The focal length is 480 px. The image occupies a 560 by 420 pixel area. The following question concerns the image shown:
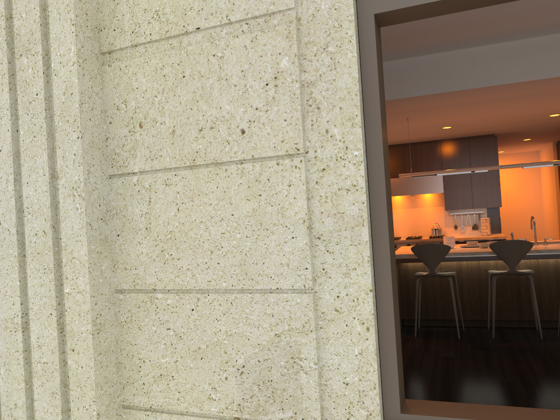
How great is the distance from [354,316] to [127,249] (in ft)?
3.55

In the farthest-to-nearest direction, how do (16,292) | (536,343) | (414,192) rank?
1. (414,192)
2. (536,343)
3. (16,292)

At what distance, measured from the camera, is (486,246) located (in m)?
5.73

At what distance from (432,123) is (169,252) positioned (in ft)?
17.7

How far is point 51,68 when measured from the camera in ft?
7.37

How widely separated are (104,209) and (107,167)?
0.20 m

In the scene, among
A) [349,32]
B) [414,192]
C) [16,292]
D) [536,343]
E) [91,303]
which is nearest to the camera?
[349,32]

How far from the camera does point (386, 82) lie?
512 cm

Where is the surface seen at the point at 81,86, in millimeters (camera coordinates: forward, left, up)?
(2150, 881, 547)

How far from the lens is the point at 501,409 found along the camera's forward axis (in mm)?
1827

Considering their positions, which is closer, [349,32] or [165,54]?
[349,32]

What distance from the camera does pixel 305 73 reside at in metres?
1.93

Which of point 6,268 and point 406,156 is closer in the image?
point 6,268

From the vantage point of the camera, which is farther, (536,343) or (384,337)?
(536,343)

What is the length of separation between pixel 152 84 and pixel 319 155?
2.78 ft

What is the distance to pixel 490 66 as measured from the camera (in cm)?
478

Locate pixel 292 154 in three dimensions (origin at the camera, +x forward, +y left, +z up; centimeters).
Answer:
(193, -5, 22)

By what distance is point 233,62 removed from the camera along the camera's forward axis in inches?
79.3

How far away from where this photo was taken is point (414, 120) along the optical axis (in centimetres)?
634

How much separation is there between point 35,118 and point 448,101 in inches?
173

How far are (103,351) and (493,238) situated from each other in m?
6.91

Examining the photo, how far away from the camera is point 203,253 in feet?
6.82

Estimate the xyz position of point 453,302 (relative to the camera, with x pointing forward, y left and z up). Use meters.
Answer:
(5.28, -1.89, -1.01)
